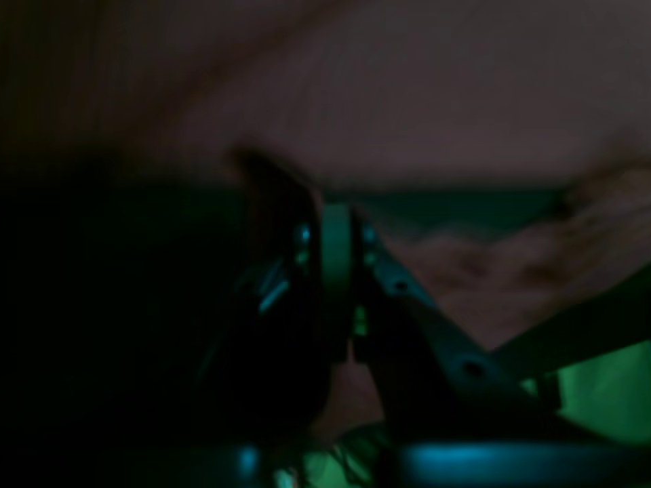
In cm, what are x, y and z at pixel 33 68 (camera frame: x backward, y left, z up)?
(-12.5, 9.9, 6.0)

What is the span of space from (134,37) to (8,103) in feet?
0.158

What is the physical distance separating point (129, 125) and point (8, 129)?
3.7 centimetres

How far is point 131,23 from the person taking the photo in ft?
0.452

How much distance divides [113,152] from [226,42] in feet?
0.210

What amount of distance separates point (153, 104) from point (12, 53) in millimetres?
45

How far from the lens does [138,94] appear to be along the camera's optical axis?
0.138m

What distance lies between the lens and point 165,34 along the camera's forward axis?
5.60 inches

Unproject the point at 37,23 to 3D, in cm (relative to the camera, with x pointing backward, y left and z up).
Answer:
(-12.7, 9.9, 7.6)

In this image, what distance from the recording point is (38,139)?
5.01 inches

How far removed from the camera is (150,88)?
0.457ft

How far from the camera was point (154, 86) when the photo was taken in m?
0.140

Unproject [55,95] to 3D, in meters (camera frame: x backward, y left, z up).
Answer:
(-0.128, 0.094, 0.052)

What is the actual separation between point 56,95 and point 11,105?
14 millimetres

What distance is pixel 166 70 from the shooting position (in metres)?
0.141

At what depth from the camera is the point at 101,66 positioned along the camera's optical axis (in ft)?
0.435

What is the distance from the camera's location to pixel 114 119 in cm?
13.5
